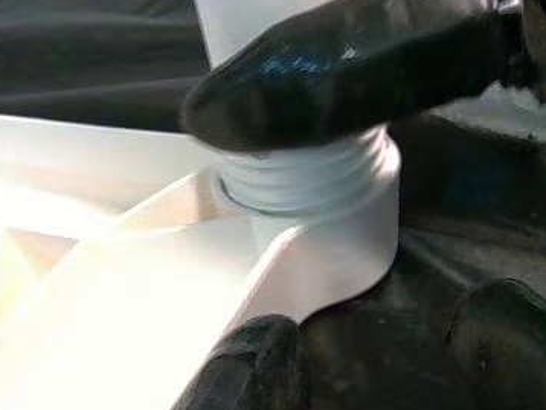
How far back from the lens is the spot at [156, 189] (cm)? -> The depth is 21.4 centimeters.
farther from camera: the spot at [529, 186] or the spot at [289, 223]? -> Probably the spot at [529, 186].
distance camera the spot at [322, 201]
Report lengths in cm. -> It's roughly 17.4 centimeters from the lens.
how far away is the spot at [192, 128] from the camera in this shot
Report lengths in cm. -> Looks like 15.2 centimeters.
